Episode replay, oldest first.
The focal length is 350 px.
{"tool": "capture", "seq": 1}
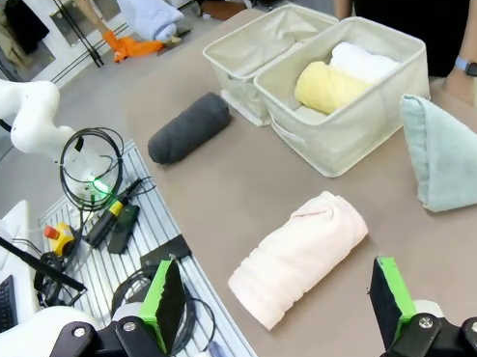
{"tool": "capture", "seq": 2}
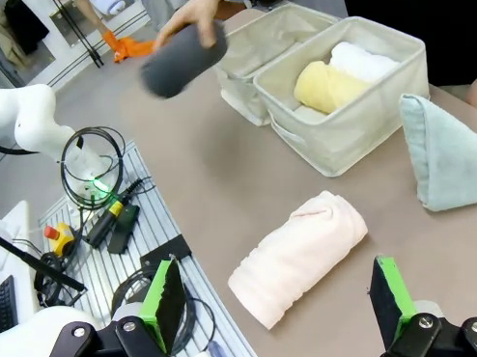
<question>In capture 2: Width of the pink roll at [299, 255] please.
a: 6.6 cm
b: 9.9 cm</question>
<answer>b</answer>
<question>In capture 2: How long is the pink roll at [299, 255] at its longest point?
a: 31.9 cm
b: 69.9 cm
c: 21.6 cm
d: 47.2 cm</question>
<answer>c</answer>
